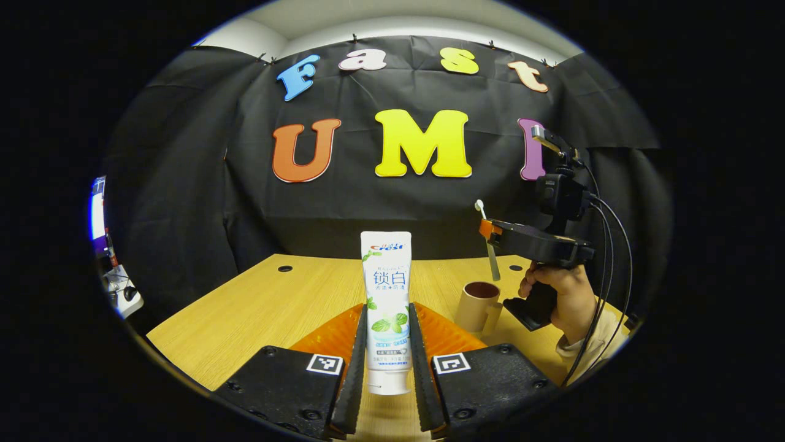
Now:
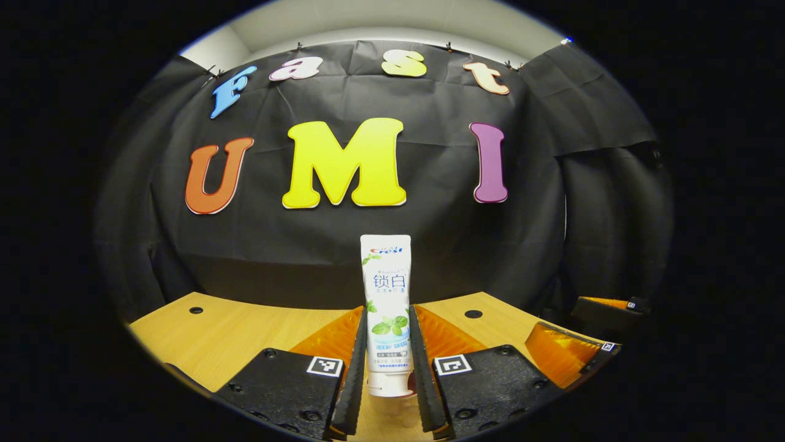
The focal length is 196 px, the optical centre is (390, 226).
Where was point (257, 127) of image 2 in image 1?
[341, 110]
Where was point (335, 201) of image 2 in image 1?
[418, 172]
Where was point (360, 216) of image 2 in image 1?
[437, 184]
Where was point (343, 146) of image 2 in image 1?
[423, 130]
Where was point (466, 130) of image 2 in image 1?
[515, 123]
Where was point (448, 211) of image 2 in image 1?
[501, 185]
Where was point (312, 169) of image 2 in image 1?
[399, 146]
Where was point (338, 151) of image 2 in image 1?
[419, 134]
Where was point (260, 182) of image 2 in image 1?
[353, 155]
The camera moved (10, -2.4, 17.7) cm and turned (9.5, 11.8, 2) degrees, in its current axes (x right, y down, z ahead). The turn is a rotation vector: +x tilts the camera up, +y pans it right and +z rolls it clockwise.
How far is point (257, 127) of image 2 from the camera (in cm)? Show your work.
In image 1: (341, 110)
Lens distortion: too large to triangulate
Depth ≈ 43.3 cm
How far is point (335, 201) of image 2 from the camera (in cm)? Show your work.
In image 1: (418, 172)
Lens distortion: too large to triangulate
Depth ≈ 48.7 cm
